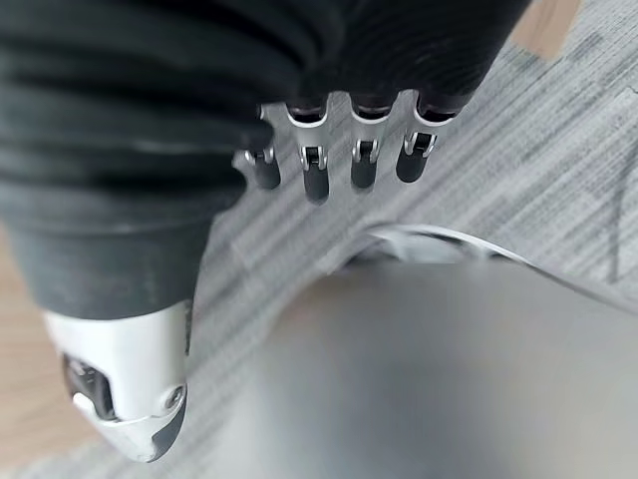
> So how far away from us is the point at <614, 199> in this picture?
49.4 cm
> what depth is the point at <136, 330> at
6.5 cm
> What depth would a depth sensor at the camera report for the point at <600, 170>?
50.4 cm
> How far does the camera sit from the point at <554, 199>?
52.1 cm
